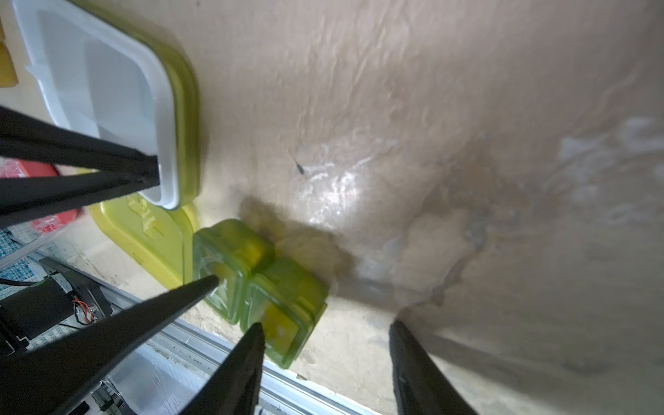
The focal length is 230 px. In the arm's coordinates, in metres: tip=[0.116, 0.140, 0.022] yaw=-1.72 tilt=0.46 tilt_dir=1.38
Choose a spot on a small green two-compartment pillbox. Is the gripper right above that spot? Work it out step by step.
Small green two-compartment pillbox: pixel (258, 280)
Where the gripper would land: (344, 309)
Gap right in the image ≈ -0.029 m
Gap up in the image ≈ 0.021 m
Image right, in the arm's axes = (cos(yaw), sin(yaw)) = (cos(-1.72), sin(-1.72)) = (-0.149, -0.989)
Image up, in the arm's axes = (-sin(yaw), cos(yaw)) = (0.989, -0.149)
Move = gap right * image right + gap up * image up = -0.029 * (-0.149, -0.989) + 0.021 * (0.989, -0.149) = (0.025, 0.026) m
Target = tip + move = (0.116, 0.140) + (0.025, 0.026) = (0.141, 0.166) m
Distance to move = sqrt(0.025^2 + 0.026^2) = 0.036 m
Lined up (within 0.02 m)? 0.036 >= 0.02, so no
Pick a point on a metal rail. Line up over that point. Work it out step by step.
Metal rail: pixel (323, 392)
Where the gripper would land: (344, 309)
Gap right in the image ≈ -0.013 m
Gap up in the image ≈ -0.078 m
Image right, in the arm's axes = (cos(yaw), sin(yaw)) = (cos(-1.72), sin(-1.72)) = (-0.149, -0.989)
Image up, in the arm's axes = (-sin(yaw), cos(yaw)) = (0.989, -0.149)
Move = gap right * image right + gap up * image up = -0.013 * (-0.149, -0.989) + (-0.078) * (0.989, -0.149) = (-0.075, 0.024) m
Target = tip + move = (0.116, 0.140) + (-0.075, 0.024) = (0.041, 0.164) m
Distance to move = sqrt((-0.075)^2 + 0.024^2) = 0.079 m
Lined up before moving (within 0.02 m)? 0.079 >= 0.02, so no
